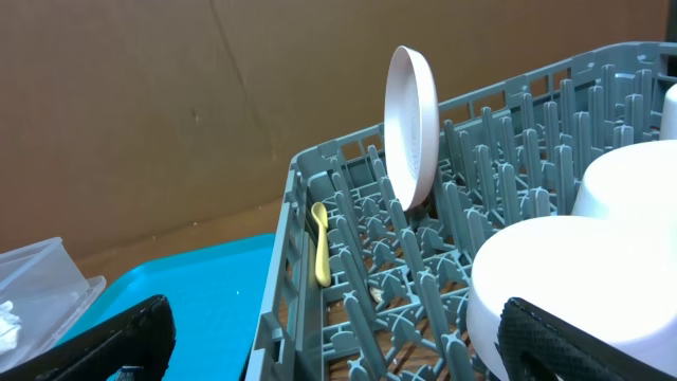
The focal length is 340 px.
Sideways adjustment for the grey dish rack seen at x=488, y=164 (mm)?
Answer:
right: 161
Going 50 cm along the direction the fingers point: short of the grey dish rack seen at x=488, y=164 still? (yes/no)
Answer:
no
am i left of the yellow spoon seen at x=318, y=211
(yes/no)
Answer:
no
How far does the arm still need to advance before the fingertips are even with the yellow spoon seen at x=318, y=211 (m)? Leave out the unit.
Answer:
0.344
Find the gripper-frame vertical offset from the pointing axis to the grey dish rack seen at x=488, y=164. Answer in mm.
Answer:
down: 57
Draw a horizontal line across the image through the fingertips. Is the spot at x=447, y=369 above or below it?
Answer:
below
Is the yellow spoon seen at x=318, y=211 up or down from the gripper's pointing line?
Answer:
down
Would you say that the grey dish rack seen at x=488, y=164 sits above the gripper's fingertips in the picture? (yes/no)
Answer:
yes
